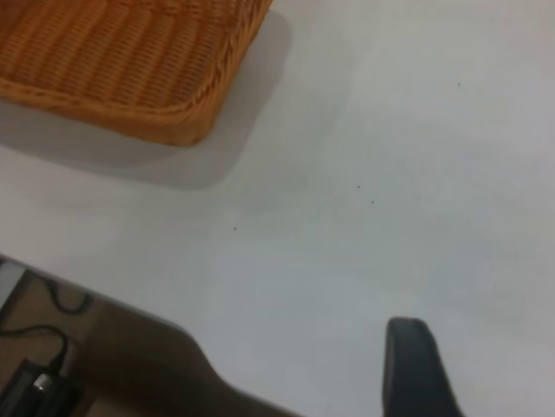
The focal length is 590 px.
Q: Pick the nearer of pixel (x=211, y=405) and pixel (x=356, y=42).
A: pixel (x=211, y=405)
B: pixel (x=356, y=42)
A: B
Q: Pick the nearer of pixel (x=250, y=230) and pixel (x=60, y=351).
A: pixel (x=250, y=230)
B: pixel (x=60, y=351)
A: A
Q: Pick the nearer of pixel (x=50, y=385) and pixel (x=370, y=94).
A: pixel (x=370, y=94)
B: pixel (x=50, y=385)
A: A
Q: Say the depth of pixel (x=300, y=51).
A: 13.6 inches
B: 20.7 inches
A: B
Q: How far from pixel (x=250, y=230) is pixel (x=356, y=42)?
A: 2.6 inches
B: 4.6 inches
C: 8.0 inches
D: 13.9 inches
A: C
